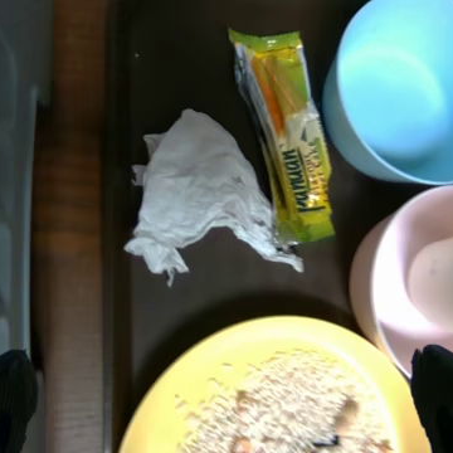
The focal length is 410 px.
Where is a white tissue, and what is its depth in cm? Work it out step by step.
Location: (203, 195)
Edge pixels: (128, 251), (257, 183)
Span in the image = √((257 - 128)² + (251 - 183)²) = 146 px
Physical span ≈ 8.3 cm
Distance from the camera = focal length · physical span / span in the image = 410 · 8.3 / 146 = 23.3 cm
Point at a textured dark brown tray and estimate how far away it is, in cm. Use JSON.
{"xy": [171, 58], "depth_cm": 25.5}
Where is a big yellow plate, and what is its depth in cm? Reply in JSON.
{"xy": [244, 345], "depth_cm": 24.2}
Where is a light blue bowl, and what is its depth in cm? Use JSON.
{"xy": [423, 105], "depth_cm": 28.5}
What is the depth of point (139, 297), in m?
0.236
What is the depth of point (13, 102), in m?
0.180
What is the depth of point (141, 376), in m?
0.232
